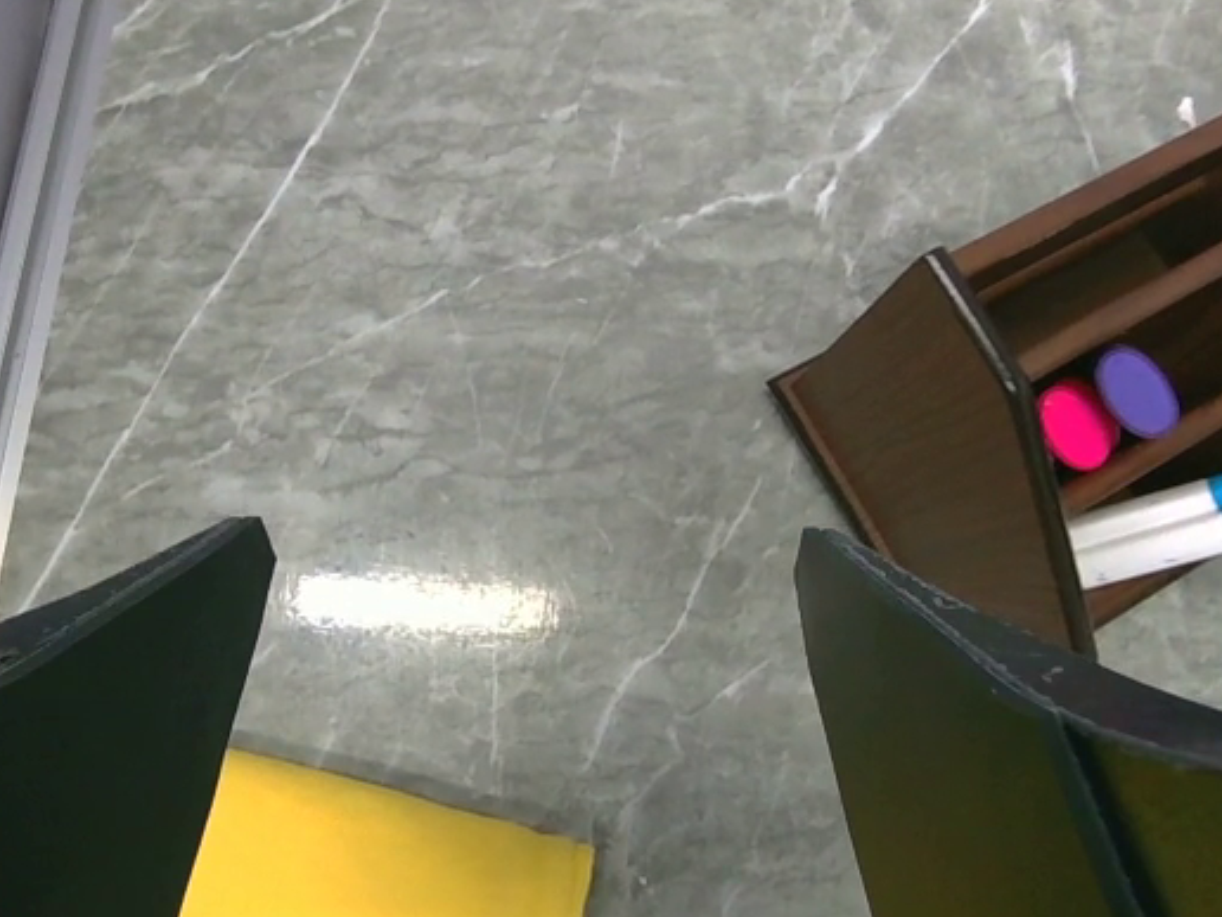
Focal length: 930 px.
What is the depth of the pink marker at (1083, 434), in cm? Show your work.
Physical span ≈ 2.6 cm
Edges: (1051, 386), (1102, 463)
Apparent span = √((1102 - 1051)² + (463 - 386)²) = 92 px
Distance from the camera = focal length · physical span / apparent span = 930 · 2.6 / 92 = 26.3 cm
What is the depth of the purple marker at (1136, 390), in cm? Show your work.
Physical span ≈ 2.6 cm
Edges: (1107, 350), (1165, 431)
Apparent span = √((1165 - 1107)² + (431 - 350)²) = 100 px
Distance from the camera = focal length · physical span / apparent span = 930 · 2.6 / 100 = 24.2 cm
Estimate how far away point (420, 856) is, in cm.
30.7
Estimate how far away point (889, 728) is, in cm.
10.8
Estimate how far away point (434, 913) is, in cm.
30.0
